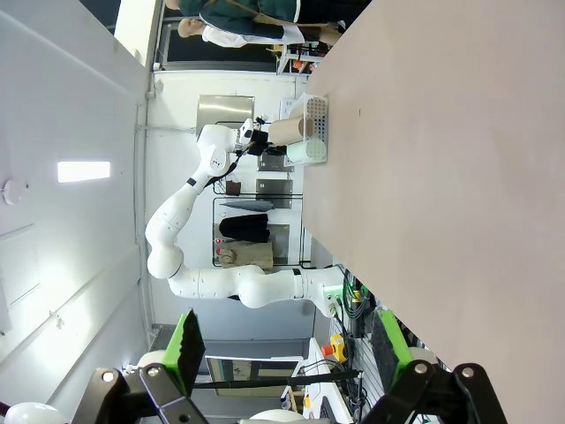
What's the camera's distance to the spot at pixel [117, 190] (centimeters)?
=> About 317 cm.
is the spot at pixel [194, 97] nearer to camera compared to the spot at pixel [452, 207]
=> No.
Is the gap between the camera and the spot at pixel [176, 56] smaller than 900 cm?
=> Yes.
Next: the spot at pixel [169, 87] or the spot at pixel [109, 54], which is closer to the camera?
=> The spot at pixel [109, 54].
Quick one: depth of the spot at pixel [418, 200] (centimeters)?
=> About 43 cm.
